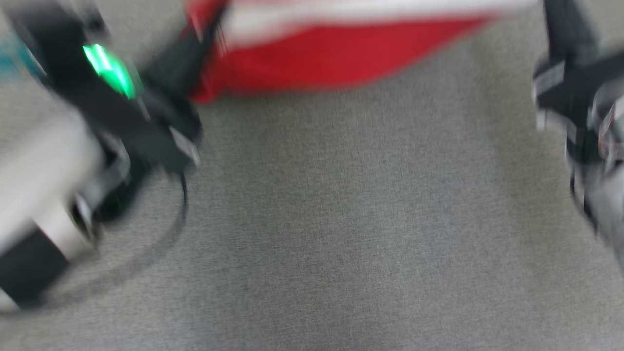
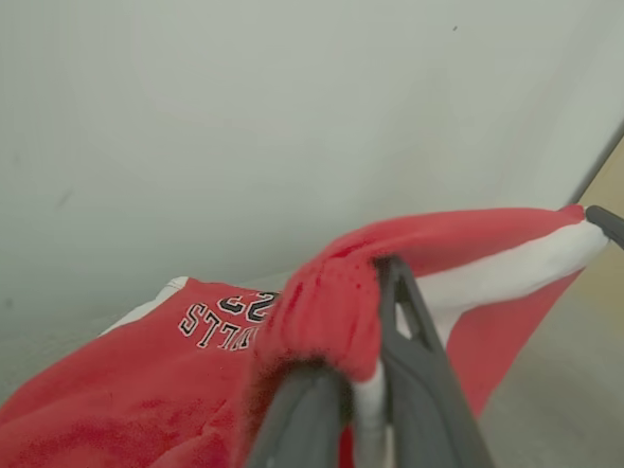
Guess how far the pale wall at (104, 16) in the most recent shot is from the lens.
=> 13.3 inches
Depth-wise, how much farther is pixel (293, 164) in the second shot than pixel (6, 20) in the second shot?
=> 8.5 inches
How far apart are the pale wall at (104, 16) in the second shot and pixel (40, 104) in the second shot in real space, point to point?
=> 2.7 inches
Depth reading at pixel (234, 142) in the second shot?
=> 18.0 inches
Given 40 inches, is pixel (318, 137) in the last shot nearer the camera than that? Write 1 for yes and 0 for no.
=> 1
